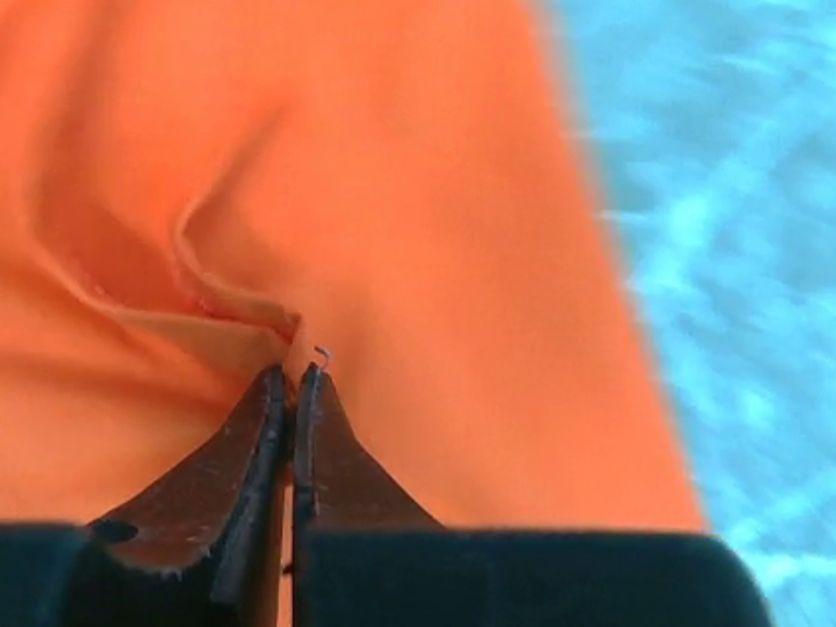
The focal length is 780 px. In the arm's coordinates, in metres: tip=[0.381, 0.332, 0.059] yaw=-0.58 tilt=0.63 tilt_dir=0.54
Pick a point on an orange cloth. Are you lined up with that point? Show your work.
Orange cloth: at (76, 119)
Going straight down, the gripper lands at: (254, 328)
Offset right in the picture ≈ -0.035 m
Offset up in the picture ≈ 0.049 m
Picture right, in the arm's axes = (cos(yaw), sin(yaw)) = (cos(-0.58), sin(-0.58)) = (0.836, -0.548)
Picture up, in the arm's axes = (-sin(yaw), cos(yaw)) = (0.548, 0.836)
Move = offset right × picture right + offset up × picture up = -0.035 × (0.836, -0.548) + 0.049 × (0.548, 0.836) = (-0.002, 0.060) m
Goal = tip + move = (0.381, 0.332) + (-0.002, 0.060) = (0.379, 0.392) m
Length of the move = √((-0.002)² + 0.060²) = 0.060 m
Lined up (within 0.02 m)? 0.060 ≥ 0.02, so no
